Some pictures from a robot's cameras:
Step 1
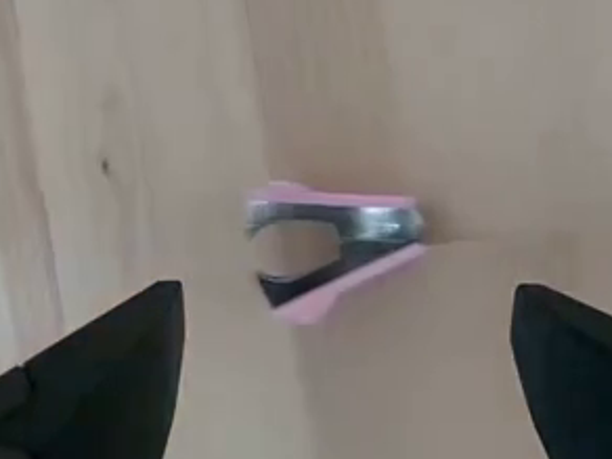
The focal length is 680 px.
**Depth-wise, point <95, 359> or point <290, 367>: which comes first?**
Point <95, 359>

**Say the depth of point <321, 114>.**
Approximately 23.4 centimeters

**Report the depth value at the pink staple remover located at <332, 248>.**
Approximately 22.5 centimeters

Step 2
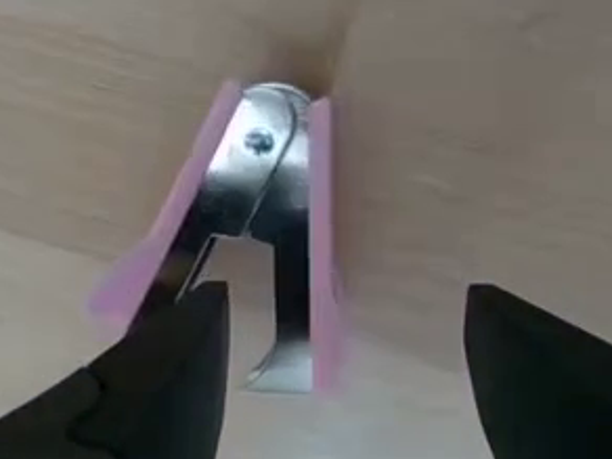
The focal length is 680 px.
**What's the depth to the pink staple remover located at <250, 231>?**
Approximately 12.3 centimeters

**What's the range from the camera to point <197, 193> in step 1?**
Approximately 24.9 centimeters

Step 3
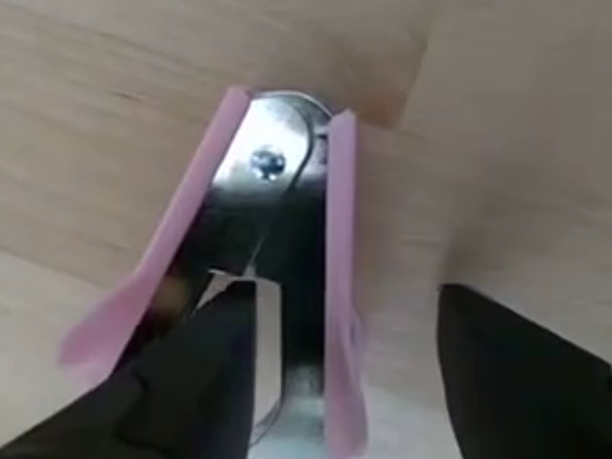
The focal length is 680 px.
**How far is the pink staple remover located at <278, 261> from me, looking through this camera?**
Approximately 10.9 centimeters

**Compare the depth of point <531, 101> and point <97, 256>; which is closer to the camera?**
Point <531, 101>

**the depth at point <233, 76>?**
Approximately 10.5 centimeters

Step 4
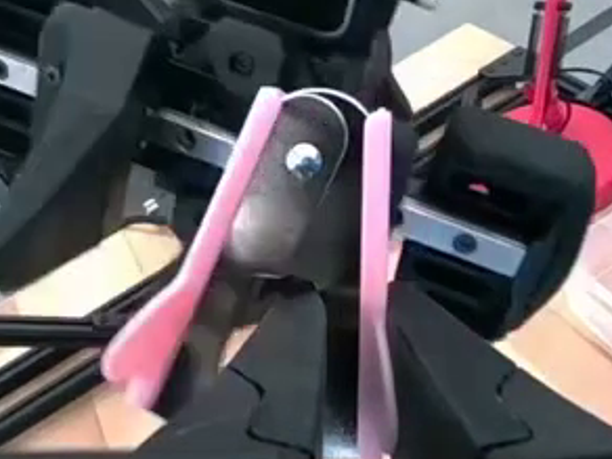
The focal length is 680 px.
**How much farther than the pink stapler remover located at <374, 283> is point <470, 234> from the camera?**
Approximately 9.2 centimeters

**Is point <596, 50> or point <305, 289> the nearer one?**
Point <305, 289>

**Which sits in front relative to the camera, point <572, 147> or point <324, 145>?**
Point <324, 145>

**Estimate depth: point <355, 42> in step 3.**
Approximately 10.0 centimeters

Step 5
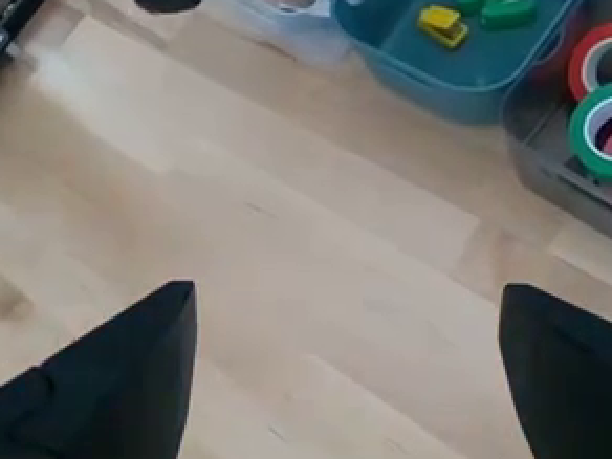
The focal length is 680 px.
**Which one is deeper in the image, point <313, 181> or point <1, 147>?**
Point <1, 147>

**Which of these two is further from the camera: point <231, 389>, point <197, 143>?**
Point <197, 143>

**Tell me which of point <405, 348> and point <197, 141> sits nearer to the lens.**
Point <405, 348>

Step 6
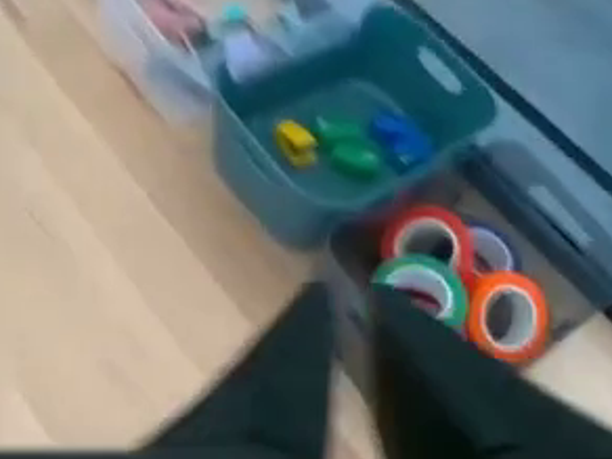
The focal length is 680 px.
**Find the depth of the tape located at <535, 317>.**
Approximately 47.5 centimeters

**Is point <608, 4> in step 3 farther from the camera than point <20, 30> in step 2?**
No

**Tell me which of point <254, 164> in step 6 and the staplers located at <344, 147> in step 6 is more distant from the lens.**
The staplers located at <344, 147> in step 6

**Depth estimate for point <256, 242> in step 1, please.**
Approximately 24.5 centimeters

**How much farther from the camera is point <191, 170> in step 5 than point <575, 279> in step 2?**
42.5 centimeters

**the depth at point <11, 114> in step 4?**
Approximately 21.0 centimeters

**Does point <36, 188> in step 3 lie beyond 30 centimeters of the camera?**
No

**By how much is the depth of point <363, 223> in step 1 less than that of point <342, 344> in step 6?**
24.7 centimeters

